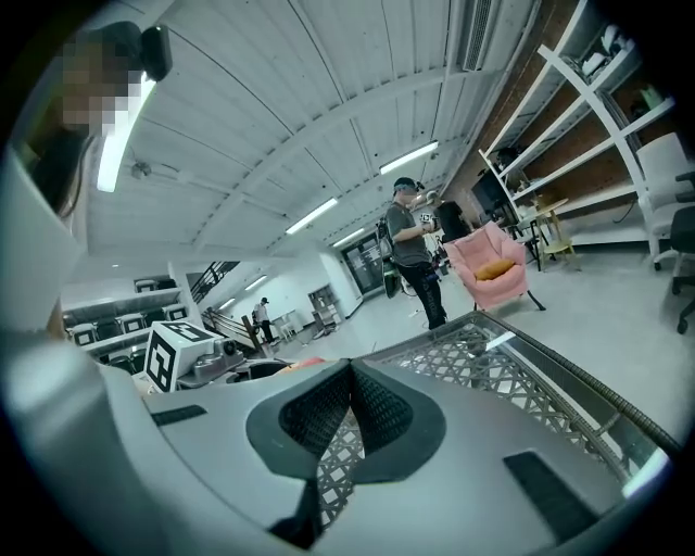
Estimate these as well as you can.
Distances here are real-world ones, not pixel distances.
- line length the spot at <293, 234> to the spot at <220, 298>: 3.67 m
- line length the spot at <478, 176> to the spot at <209, 316>: 9.06 m
- line length the spot at <389, 143> to the spot at <225, 328>: 6.95 m
- more distant: the spot at <389, 143> or the spot at <220, 298>: the spot at <220, 298>
- which farther the spot at <343, 171> vs the spot at <209, 316>: the spot at <209, 316>
- proximity winner the spot at <478, 176> vs the spot at <225, 328>: the spot at <478, 176>
- the spot at <293, 234> camera depth: 4.07 m
